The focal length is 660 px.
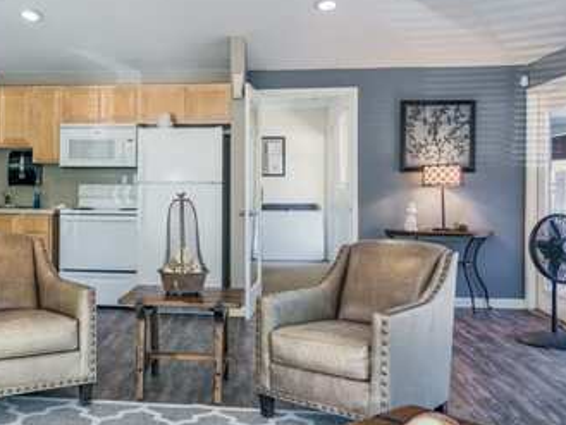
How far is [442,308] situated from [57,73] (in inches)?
184

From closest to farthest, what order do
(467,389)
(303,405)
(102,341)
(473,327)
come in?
(303,405) < (467,389) < (102,341) < (473,327)

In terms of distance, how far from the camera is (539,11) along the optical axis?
16.5 feet

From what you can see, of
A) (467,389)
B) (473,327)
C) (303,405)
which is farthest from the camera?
(473,327)

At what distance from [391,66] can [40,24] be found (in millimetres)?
3252

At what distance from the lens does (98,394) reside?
139 inches

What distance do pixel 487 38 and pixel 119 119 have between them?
10.9ft

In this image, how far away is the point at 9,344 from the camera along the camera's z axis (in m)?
3.09

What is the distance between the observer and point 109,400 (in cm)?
346

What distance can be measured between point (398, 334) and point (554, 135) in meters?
3.61

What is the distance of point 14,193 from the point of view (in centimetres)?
644

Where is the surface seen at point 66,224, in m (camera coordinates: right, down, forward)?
(-2.02, 0.12, 5.94)

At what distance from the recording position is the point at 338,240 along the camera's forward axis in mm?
7277

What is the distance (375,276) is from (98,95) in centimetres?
365

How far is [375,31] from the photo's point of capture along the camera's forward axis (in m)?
5.80

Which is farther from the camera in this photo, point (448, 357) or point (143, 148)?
point (143, 148)

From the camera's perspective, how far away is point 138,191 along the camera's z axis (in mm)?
5800

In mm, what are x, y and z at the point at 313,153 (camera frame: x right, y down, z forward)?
(425, -859, 9780)

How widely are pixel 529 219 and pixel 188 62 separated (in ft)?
11.3

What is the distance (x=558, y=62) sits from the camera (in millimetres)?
5740

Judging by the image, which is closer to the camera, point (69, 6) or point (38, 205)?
point (69, 6)

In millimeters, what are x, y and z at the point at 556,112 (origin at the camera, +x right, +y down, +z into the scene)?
(2262, -850, 5941)

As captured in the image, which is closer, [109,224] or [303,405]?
[303,405]
